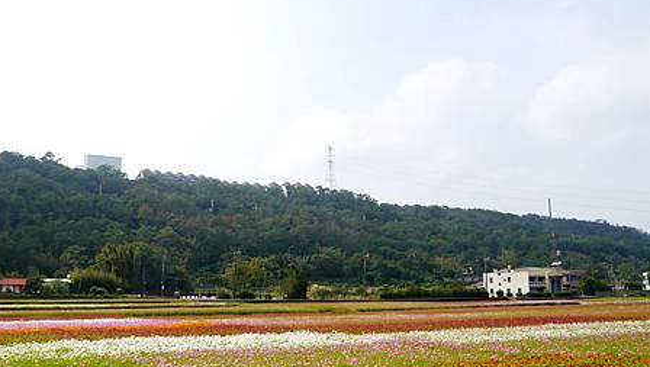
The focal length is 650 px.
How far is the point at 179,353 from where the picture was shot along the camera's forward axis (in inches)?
793

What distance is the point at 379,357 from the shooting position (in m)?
19.0

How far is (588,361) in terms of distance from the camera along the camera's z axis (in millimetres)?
18275

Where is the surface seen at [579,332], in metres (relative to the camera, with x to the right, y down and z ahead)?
(10.23, 6.04, 26.89)

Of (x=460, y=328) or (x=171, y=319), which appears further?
(x=171, y=319)

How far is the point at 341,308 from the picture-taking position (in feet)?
160

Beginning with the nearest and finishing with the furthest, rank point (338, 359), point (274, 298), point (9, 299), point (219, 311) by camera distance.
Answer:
point (338, 359)
point (219, 311)
point (9, 299)
point (274, 298)

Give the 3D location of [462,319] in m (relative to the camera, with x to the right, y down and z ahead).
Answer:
(7.17, 7.19, 34.64)

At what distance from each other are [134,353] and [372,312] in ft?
84.7

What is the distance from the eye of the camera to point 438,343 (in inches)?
907

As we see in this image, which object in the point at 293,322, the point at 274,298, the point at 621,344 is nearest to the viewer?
the point at 621,344

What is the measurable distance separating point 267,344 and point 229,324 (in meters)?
10.2

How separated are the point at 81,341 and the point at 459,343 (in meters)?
13.7

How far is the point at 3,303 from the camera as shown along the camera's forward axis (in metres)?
53.1

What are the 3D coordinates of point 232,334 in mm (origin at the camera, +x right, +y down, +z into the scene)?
(-3821, 6260, 26648)

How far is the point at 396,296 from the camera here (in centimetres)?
6976

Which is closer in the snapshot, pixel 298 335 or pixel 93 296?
pixel 298 335

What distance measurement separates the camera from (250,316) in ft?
131

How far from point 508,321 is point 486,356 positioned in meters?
14.9

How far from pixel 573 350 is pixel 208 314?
26396 millimetres

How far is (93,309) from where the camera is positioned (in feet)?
151

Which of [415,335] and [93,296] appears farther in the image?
[93,296]

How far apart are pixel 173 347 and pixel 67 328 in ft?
31.6
